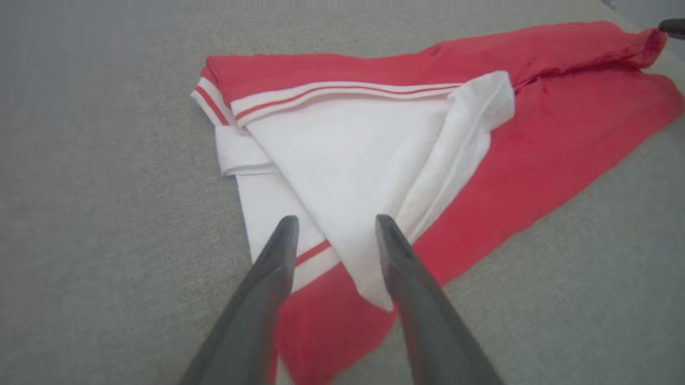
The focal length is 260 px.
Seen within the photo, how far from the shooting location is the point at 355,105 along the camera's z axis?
0.151 metres

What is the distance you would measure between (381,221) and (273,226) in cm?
5.7

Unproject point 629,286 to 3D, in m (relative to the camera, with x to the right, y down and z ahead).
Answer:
(0.183, 0.052, 0.158)

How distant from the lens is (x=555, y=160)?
0.554 feet

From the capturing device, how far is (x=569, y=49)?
0.647 ft

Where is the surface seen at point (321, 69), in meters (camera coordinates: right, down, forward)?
(-0.013, -0.082, 0.159)

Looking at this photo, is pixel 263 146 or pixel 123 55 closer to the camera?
pixel 263 146

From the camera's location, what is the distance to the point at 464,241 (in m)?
0.140

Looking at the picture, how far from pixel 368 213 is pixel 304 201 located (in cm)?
3.2

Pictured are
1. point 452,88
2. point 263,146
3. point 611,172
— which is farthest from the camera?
point 611,172

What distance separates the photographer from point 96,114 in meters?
0.149

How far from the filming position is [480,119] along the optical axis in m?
0.156

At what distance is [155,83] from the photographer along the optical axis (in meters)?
0.165

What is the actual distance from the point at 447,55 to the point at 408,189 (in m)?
0.114

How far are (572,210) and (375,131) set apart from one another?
0.464ft

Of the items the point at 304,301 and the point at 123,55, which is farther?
the point at 123,55

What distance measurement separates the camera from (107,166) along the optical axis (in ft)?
0.442

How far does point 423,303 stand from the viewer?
0.071 meters

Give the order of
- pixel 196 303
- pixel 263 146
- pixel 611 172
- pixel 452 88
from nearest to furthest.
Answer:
pixel 196 303
pixel 263 146
pixel 452 88
pixel 611 172

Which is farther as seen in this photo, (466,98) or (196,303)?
(466,98)

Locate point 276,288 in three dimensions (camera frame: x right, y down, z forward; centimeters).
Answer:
(-1.9, 2.4, 7.6)

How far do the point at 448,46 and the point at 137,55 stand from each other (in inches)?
8.66

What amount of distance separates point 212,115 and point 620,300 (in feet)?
0.877
